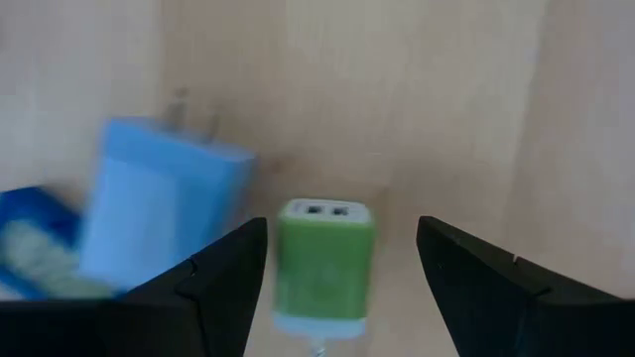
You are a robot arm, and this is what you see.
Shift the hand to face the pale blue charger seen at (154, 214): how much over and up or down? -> left by 62 millimetres / up by 8 millimetres
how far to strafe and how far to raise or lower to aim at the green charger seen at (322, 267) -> left by 9 millimetres / down by 5 millimetres
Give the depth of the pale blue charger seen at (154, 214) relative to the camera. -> 103 millimetres
